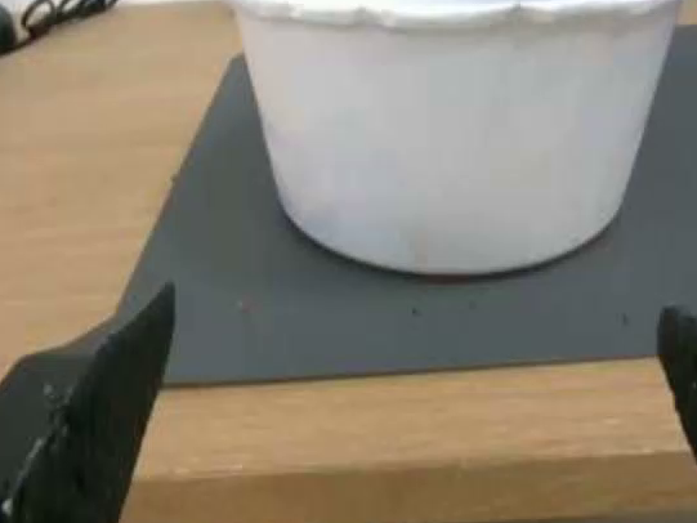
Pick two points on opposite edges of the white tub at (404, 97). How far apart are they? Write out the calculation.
Physical span ≈ 17.8 cm
Edges: (259, 107), (656, 82)
Span in pixels = √((656 − 259)² + (107 − 82)²) = 398 px
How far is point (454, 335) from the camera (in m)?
0.26
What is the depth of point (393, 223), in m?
0.27
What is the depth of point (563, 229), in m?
0.28
